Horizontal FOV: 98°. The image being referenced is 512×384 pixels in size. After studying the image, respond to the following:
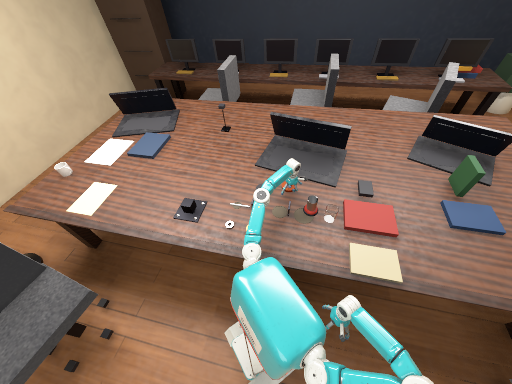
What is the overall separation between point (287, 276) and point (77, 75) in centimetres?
434.6

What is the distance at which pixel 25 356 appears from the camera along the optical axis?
121.0cm

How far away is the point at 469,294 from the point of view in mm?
1088

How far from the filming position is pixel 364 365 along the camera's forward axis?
4.999 ft

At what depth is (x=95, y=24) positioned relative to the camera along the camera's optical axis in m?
3.578

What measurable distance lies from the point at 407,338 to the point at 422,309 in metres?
0.273

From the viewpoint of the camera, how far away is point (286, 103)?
13.208 ft

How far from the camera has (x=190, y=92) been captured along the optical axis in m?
4.574

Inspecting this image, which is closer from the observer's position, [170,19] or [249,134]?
[249,134]

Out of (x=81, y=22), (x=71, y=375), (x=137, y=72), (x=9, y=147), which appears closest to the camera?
(x=71, y=375)

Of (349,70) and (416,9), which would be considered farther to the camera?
(416,9)

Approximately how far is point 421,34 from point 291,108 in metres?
3.133

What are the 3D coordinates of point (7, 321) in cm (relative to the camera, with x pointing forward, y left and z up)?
(133.4, 149.9, -78.1)

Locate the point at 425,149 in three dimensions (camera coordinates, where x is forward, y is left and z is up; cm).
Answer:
(179.5, -137.6, 34.5)

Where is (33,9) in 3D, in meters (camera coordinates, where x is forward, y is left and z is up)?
(2.792, 2.809, 2.304)

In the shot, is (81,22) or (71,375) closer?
(71,375)

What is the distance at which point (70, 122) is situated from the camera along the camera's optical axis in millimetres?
3402

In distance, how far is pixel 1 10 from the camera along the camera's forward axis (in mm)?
2516

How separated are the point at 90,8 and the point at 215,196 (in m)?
4.145

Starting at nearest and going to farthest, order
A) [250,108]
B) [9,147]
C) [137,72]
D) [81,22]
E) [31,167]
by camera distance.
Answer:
1. [250,108]
2. [9,147]
3. [31,167]
4. [81,22]
5. [137,72]

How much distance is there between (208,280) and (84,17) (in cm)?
435.7

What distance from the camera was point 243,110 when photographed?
95.65 inches

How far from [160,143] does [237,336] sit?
5.652 ft
